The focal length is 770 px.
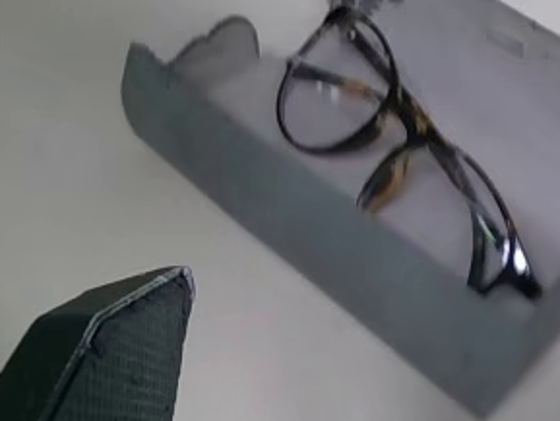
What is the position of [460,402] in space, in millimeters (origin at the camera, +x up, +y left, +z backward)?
(-53, -50, -206)

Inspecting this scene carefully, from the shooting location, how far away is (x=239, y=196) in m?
0.25

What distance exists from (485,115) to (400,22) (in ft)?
0.19

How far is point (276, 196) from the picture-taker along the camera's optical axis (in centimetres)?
23.5

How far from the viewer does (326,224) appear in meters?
0.22

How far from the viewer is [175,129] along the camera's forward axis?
264 mm

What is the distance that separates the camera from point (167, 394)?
93 millimetres

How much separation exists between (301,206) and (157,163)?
0.07m

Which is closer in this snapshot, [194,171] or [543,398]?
[543,398]

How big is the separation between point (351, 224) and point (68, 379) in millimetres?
154

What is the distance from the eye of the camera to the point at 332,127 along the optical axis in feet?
0.94

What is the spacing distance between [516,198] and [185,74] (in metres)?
0.14

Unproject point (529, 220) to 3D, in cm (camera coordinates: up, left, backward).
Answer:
(-0.3, -8.4, -24.7)

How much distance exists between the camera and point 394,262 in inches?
8.23

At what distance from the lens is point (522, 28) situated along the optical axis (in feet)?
0.98

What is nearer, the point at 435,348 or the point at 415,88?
the point at 435,348

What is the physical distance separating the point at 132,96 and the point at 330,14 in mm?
92

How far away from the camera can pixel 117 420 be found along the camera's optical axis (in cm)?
7.7

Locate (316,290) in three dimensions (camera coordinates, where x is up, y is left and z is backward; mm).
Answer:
(-25, -12, -238)

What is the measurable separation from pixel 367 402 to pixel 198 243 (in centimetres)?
7.9
